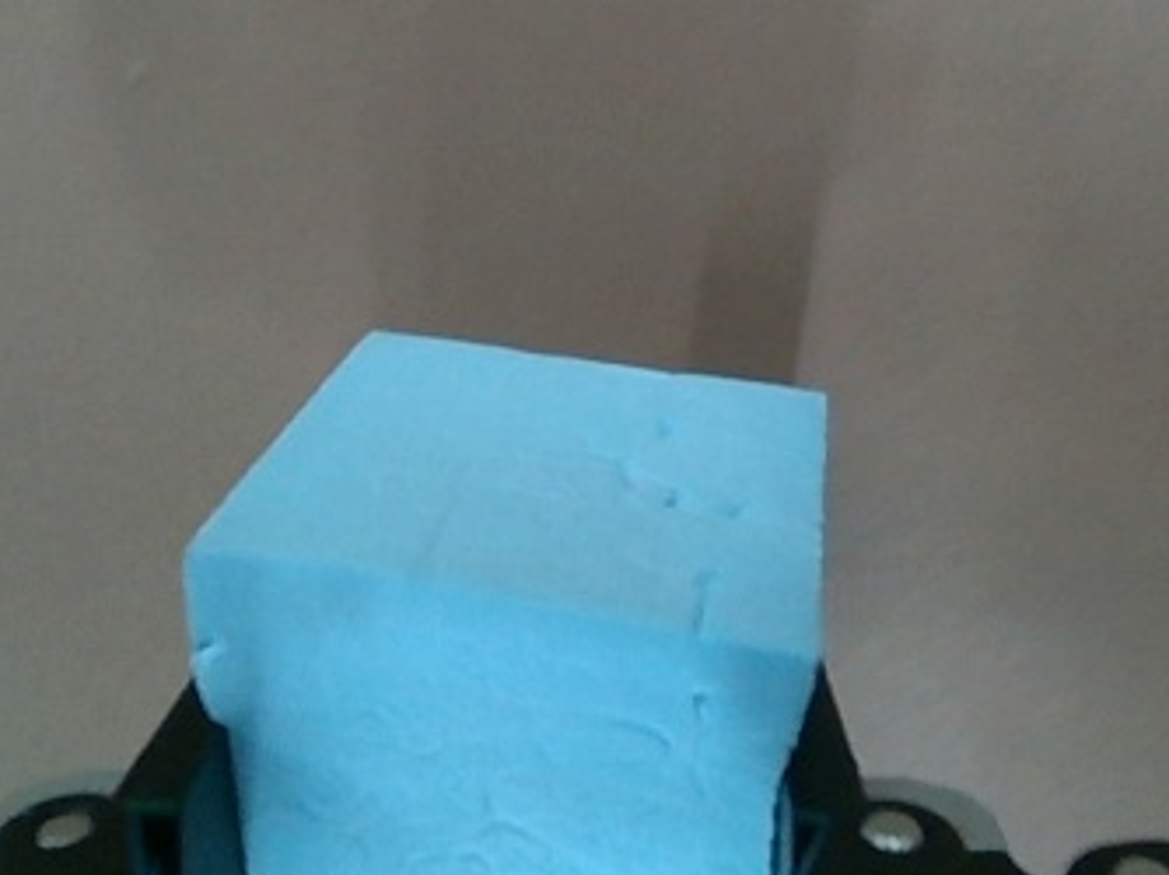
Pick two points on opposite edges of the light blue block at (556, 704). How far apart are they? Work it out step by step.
True size ≈ 5.8 cm
Edges: (203, 693), (798, 713)
Apparent size = √((798 - 203)² + (713 - 693)²) = 595 px
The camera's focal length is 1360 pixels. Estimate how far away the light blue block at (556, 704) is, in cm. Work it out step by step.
Depth = focal length × true size / apparent size = 1360 × 5.8 / 595 = 13.3 cm
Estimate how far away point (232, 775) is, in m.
0.14
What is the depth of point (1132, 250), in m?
0.19
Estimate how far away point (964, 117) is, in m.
0.19
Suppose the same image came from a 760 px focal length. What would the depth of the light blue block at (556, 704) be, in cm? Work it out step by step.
Depth = focal length × true size / apparent size = 760 × 5.8 / 595 = 7.4 cm
